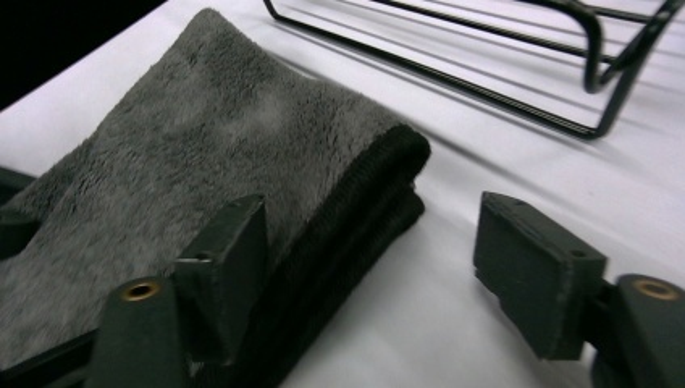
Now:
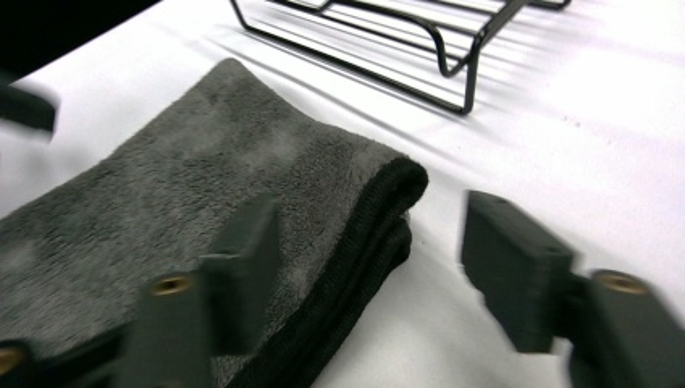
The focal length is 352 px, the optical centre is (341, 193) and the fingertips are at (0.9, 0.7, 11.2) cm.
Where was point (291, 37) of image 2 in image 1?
[335, 29]
